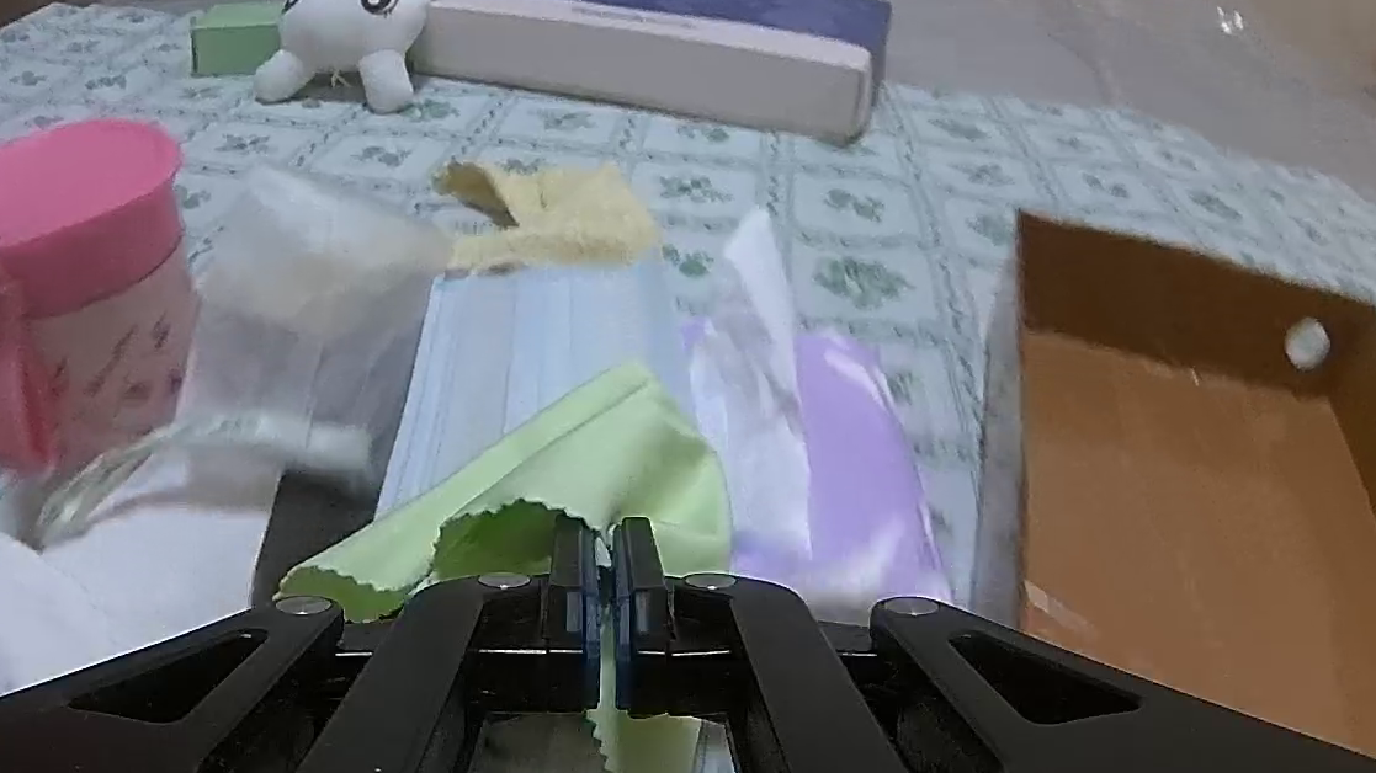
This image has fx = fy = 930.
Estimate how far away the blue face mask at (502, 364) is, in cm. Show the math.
Physical size: about 9.8 cm
Endpoints: (405, 397), (675, 307)
Apparent size = sqrt((675 - 405)^2 + (397 - 307)^2) = 285 px
Depth = focal length * physical size / apparent size = 930 * 9.8 / 285 = 32.0 cm
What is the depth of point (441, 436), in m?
0.28
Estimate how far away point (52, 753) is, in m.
0.06
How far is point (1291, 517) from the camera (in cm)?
31.6
